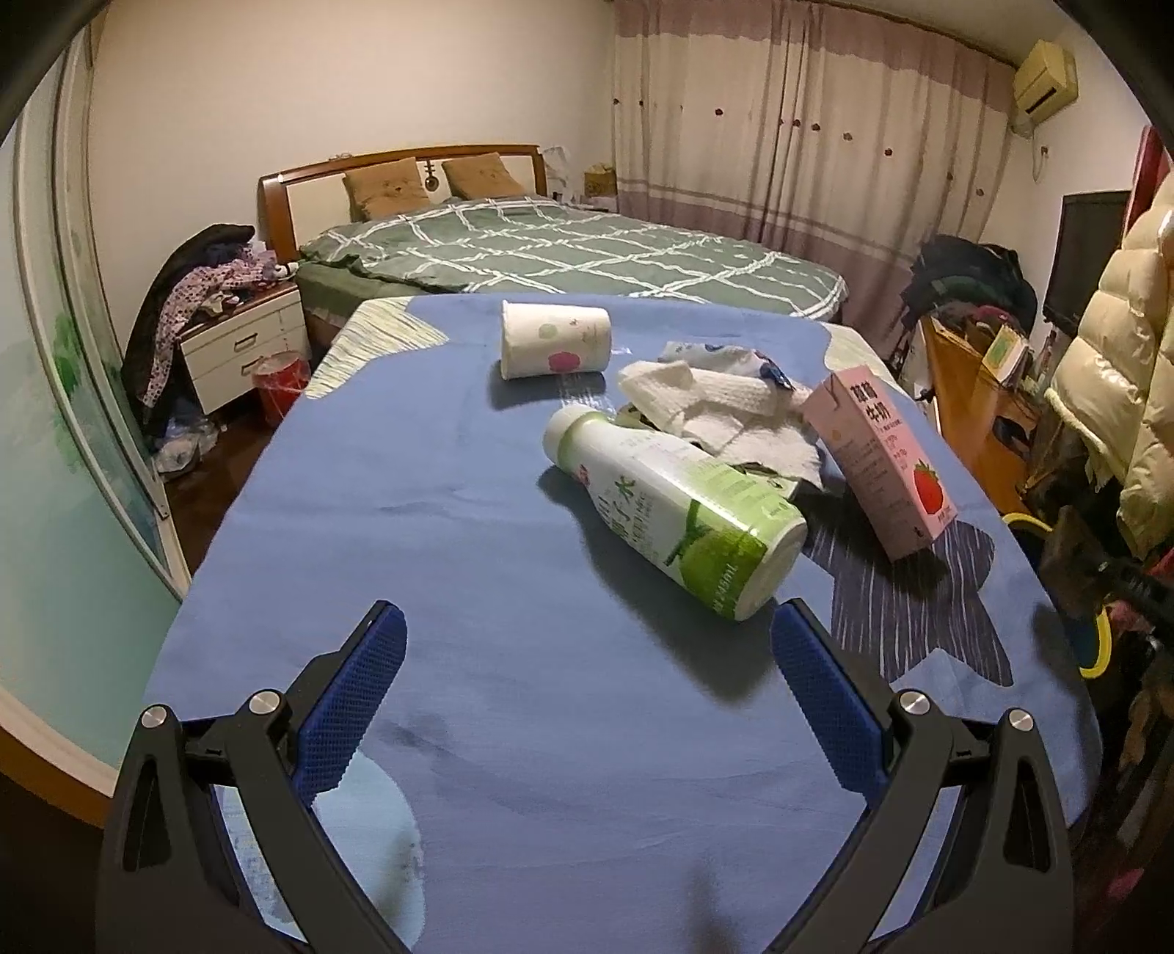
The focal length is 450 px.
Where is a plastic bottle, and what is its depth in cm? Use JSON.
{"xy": [679, 518], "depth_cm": 18.9}
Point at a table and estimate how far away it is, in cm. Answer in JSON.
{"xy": [456, 558], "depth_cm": 22.0}
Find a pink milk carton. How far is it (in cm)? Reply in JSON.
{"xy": [877, 459], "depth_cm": 22.4}
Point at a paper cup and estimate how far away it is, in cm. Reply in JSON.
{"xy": [556, 340], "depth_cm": 32.9}
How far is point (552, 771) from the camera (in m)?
0.145
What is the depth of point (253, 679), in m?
0.153
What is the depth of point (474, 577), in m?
0.212
